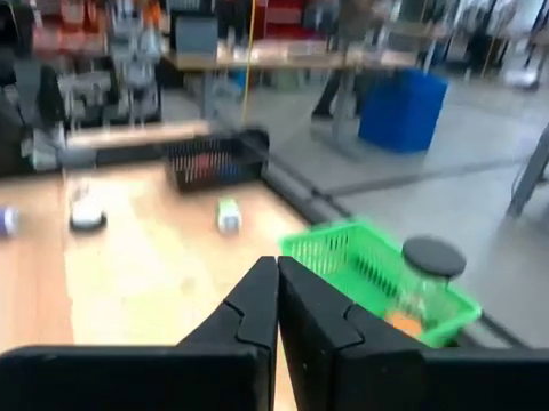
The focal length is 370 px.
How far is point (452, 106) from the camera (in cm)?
455.8
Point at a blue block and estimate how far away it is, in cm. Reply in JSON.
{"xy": [404, 103], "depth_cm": 287.5}
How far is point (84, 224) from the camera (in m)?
0.459
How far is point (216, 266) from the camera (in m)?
0.418
